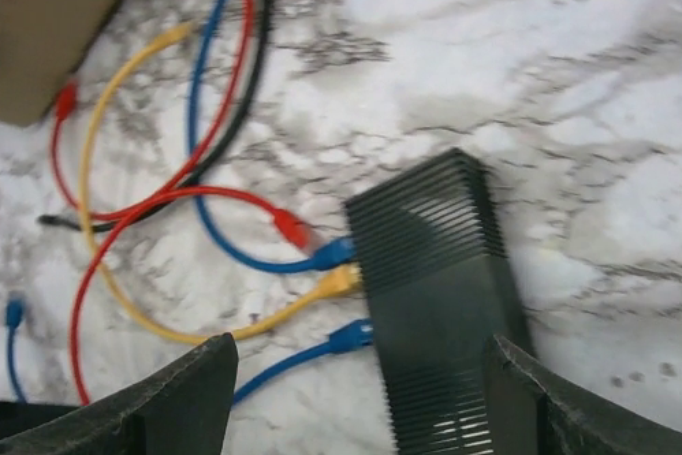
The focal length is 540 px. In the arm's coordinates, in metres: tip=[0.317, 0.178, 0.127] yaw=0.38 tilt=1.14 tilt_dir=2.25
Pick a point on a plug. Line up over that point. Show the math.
Plug: at (353, 336)
Where the gripper would land: (503, 358)
Offset right in the image ≈ -0.071 m
Offset up in the image ≈ 0.012 m
Image right, in the arm's axes = (cos(yaw), sin(yaw)) = (cos(0.38), sin(0.38)) = (0.929, 0.371)
Image up, in the arm's axes = (-sin(yaw), cos(yaw)) = (-0.371, 0.929)
Move = offset right × image right + offset up × image up = -0.071 × (0.929, 0.371) + 0.012 × (-0.371, 0.929) = (-0.070, -0.015) m
Goal = tip + move = (0.317, 0.178) + (-0.070, -0.015) = (0.247, 0.163) m
Length of the move = √((-0.070)² + (-0.015)²) = 0.072 m
Lined up before the move (within 0.02 m)? 0.072 ≥ 0.02, so no
